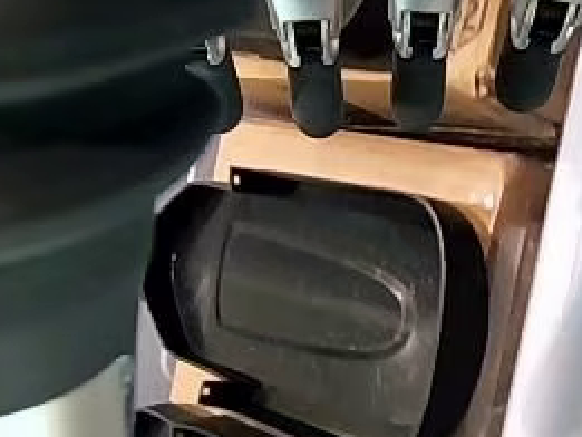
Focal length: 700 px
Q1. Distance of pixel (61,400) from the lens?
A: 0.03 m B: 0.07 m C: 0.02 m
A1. B

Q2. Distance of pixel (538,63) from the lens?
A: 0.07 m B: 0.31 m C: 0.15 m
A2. C

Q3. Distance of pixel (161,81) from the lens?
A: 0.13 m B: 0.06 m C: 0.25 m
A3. B

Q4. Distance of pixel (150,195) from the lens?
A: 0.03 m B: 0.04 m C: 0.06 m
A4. C

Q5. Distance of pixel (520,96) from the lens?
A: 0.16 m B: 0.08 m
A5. A

